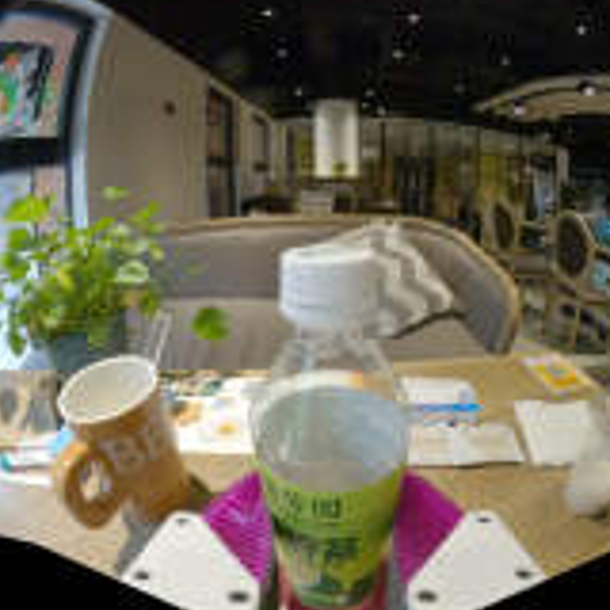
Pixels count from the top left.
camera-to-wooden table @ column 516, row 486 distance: 0.24 m.
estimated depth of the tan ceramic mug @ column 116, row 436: 0.18 m.
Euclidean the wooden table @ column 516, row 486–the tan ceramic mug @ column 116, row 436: 0.35 m.
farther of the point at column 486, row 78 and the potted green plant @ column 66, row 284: The point at column 486, row 78.
